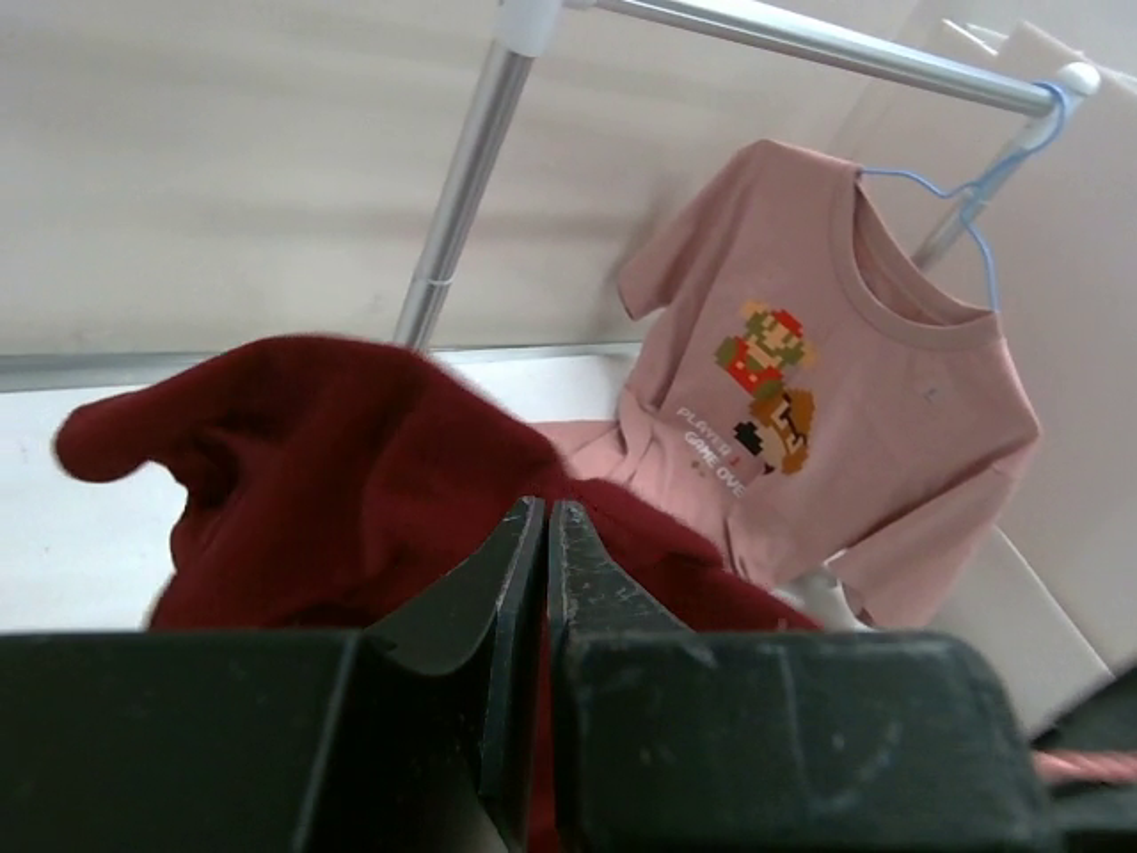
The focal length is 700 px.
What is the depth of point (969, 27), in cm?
73.9
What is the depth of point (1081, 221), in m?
0.666
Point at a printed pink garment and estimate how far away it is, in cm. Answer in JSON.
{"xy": [819, 407], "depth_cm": 71.1}
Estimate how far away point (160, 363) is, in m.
0.659
